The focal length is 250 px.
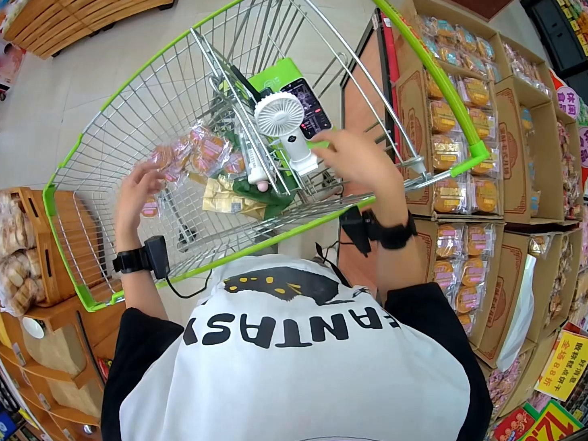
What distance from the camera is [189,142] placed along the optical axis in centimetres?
76.9

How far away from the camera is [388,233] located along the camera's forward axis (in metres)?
0.297

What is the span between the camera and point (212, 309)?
234mm

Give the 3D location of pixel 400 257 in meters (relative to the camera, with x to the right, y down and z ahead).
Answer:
(0.140, 0.049, 0.301)

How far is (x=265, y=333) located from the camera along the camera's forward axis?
8.11 inches

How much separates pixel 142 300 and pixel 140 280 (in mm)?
33

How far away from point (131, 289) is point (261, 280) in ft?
0.728

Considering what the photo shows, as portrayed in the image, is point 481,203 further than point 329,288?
Yes

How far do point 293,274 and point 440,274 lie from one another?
0.393 m

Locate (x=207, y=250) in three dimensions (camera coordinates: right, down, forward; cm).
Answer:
(-30.0, 10.8, 82.3)

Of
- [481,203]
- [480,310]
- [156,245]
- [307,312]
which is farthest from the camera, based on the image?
[480,310]

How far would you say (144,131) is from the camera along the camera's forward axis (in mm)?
622

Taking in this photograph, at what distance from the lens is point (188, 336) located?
208 millimetres

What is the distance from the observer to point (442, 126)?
0.484 meters

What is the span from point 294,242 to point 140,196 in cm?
96.3

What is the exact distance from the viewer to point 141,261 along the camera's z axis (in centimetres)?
34.6

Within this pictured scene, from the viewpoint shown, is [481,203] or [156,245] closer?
[156,245]

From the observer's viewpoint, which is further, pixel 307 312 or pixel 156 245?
pixel 156 245

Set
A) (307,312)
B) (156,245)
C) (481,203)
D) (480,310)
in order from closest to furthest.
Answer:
(307,312), (156,245), (481,203), (480,310)

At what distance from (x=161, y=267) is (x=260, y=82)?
478 millimetres

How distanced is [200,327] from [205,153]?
2.231ft

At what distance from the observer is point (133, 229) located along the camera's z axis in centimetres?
35.0

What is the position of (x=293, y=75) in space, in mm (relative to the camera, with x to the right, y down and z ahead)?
(1, -355, 532)
